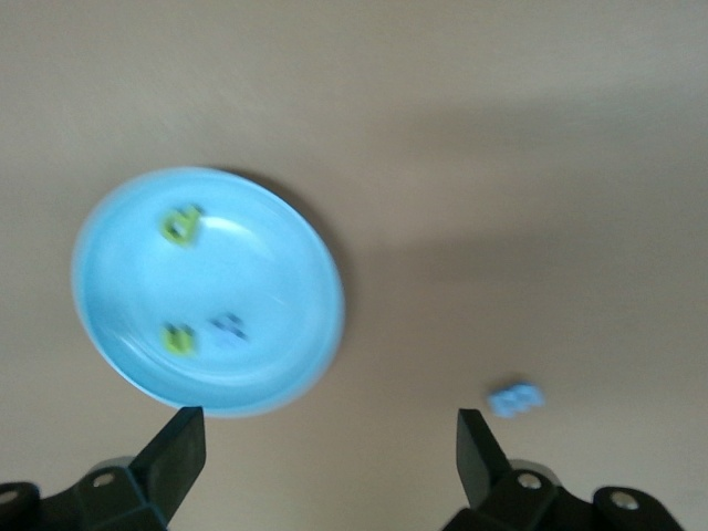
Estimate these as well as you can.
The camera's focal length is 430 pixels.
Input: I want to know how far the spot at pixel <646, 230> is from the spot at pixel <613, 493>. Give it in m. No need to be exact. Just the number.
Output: 0.30
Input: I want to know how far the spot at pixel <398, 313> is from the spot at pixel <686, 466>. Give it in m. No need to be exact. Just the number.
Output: 0.32
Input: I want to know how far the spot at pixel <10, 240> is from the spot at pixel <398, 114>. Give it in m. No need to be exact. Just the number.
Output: 0.32
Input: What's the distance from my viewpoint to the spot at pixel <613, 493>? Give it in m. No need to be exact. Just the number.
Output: 0.10
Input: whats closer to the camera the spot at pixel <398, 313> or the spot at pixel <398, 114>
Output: spot at pixel <398, 114>
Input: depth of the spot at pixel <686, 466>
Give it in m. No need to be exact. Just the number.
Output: 0.41
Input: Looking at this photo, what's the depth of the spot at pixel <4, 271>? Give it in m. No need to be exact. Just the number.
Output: 0.35
